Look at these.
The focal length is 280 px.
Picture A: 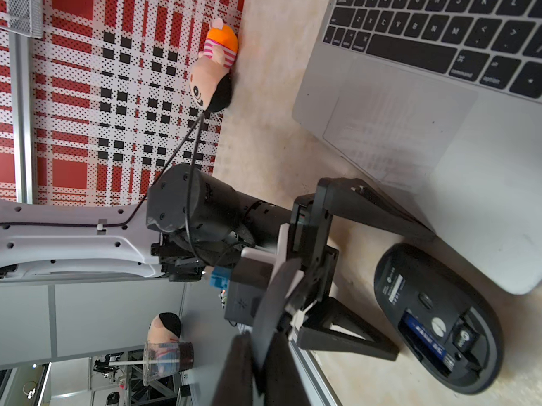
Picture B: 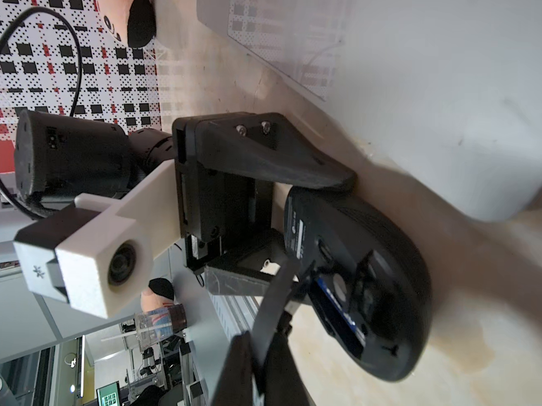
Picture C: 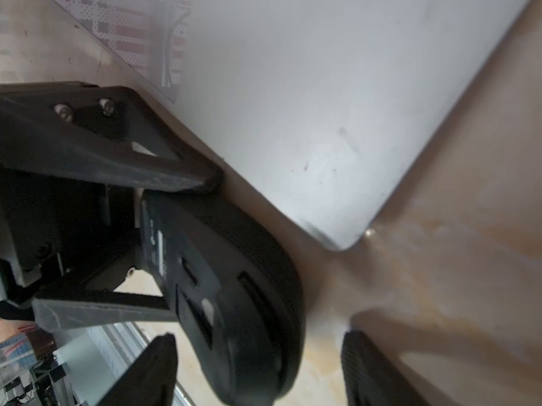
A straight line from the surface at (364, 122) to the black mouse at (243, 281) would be 53 millimeters long.
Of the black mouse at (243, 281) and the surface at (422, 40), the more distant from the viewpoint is the black mouse at (243, 281).
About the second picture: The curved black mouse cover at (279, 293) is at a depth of 76 millimeters.
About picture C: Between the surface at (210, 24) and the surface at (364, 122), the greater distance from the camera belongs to the surface at (210, 24).
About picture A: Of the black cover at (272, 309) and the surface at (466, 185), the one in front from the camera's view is the black cover at (272, 309).
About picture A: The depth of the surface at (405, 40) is 237 millimeters.
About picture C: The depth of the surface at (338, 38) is 63 millimeters.
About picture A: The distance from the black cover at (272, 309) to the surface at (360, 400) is 248 millimeters.
